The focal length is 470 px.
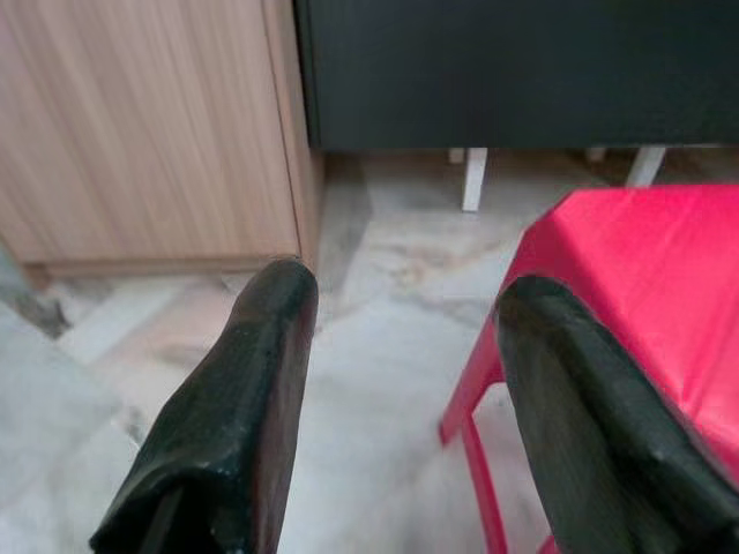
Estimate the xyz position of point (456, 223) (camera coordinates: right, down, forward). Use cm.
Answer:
(20.3, -13.3, 114.3)

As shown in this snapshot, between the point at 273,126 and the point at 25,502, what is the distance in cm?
65.0

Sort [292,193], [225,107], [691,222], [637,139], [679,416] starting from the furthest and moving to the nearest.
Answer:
[637,139], [292,193], [225,107], [691,222], [679,416]

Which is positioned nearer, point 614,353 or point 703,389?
point 614,353

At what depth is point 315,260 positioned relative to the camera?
0.98 meters

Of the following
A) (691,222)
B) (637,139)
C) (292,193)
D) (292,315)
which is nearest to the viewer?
(292,315)

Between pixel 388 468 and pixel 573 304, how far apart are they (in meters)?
0.66

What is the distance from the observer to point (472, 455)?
22.91 inches

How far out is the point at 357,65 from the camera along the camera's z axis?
0.83 m

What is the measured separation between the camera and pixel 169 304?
92.9 cm

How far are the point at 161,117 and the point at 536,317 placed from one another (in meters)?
0.76

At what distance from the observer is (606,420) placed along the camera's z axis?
6.1 centimetres

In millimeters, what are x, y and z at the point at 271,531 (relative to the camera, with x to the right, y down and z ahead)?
(-15, 36, 67)

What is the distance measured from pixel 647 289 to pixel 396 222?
33.16 inches

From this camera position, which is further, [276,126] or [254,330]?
[276,126]

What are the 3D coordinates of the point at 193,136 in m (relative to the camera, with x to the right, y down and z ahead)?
(-0.284, -0.223, 0.735)

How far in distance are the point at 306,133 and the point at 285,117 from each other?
0.563ft

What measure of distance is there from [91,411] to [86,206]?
13.88 inches

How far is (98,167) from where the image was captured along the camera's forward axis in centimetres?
76.6

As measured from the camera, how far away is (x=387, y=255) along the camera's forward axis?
105.2 cm

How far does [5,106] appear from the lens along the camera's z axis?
692mm

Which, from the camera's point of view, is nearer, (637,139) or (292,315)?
(292,315)

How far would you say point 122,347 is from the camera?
33.61 inches
